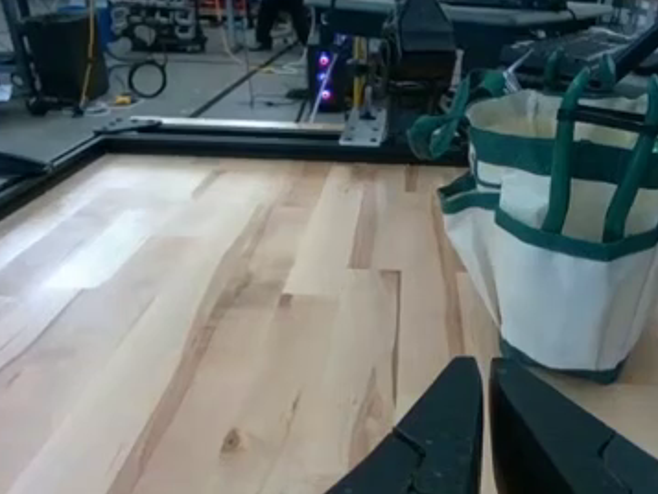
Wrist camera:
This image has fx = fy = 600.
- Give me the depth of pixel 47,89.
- I'd say 3472 mm.
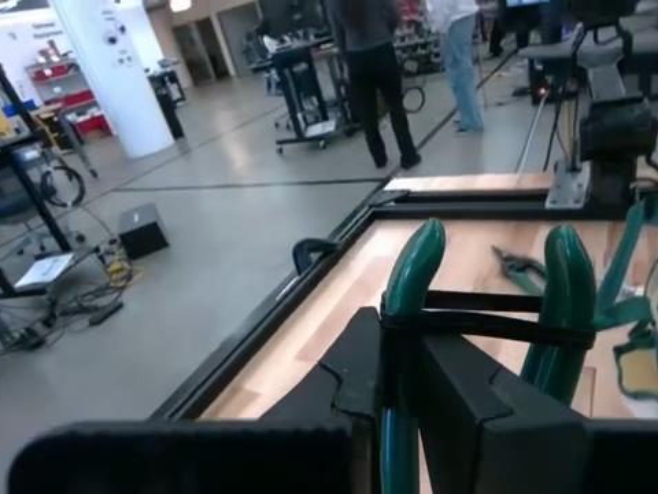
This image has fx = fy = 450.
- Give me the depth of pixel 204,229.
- I'd say 3424 mm.
